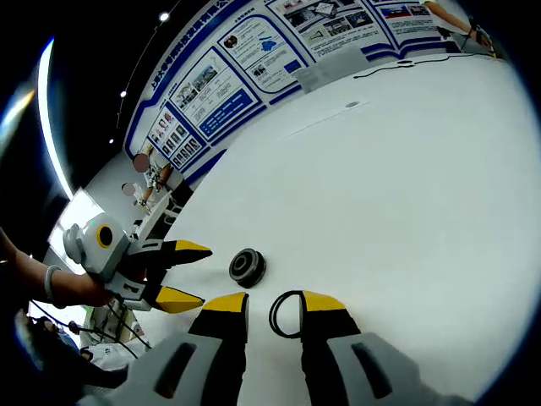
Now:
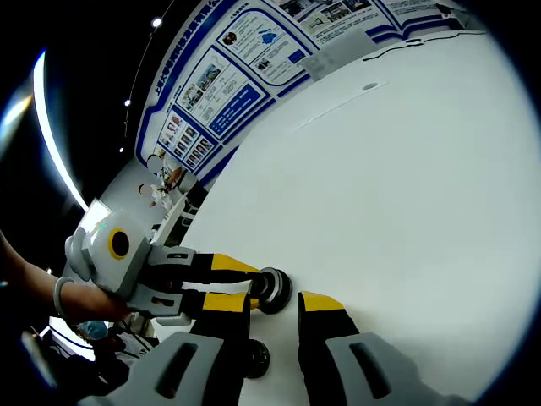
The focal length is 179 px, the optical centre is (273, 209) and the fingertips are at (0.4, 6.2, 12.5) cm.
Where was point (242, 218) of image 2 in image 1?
[226, 215]
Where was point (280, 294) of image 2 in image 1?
[253, 271]
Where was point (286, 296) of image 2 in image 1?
[259, 273]
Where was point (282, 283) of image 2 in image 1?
[258, 262]
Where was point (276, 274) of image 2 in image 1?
[254, 254]
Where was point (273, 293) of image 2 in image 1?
[248, 270]
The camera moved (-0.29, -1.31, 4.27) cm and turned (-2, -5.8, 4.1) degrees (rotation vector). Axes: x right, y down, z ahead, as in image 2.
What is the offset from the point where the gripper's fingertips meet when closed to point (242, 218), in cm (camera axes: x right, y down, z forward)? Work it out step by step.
In image 1: (226, 215)
Lens distortion: small
With the camera's turn undone = (226, 215) rotated by (2, 5.8, -4.1) degrees = (245, 211)
Disparity in y = 211 - 218 = -7 px, too small to triangulate
Depth ~ 32.5 cm
Right of the camera ~ -5.8 cm
Down from the camera ~ 1.7 cm
From the fingertips = (right, down, depth) - fingertips = (-5.8, 1.7, 32.5) - (0.4, 6.2, 12.5) = (-6.2, -4.5, 20.0) cm
Is that point where the fingertips would close? no
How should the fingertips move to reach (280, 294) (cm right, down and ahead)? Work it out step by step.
In image 1: (253, 271)
Lens distortion: too large to triangulate
Depth ~ 14.0 cm
Right of the camera ~ 0.5 cm
Down from the camera ~ 7.3 cm
From the fingertips = (right, down, depth) - fingertips = (0.5, 7.3, 14.0) - (0.4, 6.2, 12.5) = (0.1, 1.1, 1.5) cm
Is that point where the fingertips would close? maybe
